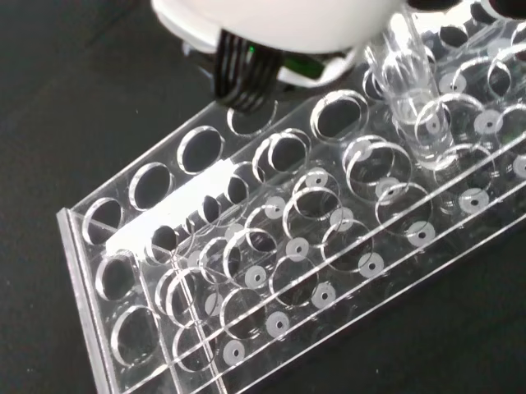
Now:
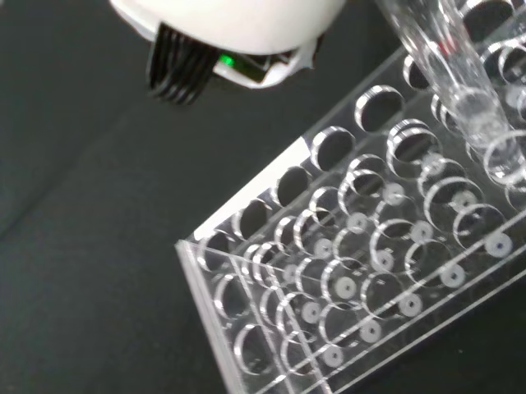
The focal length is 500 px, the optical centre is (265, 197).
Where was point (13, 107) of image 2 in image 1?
out of view
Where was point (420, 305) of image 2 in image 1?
[333, 296]
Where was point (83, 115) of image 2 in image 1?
out of view
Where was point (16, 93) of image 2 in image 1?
out of view
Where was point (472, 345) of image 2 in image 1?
[385, 343]
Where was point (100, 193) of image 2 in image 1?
out of view
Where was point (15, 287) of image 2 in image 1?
out of view
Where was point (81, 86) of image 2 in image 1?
out of view
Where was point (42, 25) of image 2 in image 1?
out of view
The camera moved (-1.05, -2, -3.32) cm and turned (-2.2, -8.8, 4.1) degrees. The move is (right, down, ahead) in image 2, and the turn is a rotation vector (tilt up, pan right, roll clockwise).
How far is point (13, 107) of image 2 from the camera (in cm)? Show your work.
Match in image 1: out of view, so can't triangulate
Depth by eye ≈ 54.6 cm
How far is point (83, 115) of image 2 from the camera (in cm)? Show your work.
Match in image 1: out of view, so can't triangulate
Depth by eye ≈ 46.0 cm
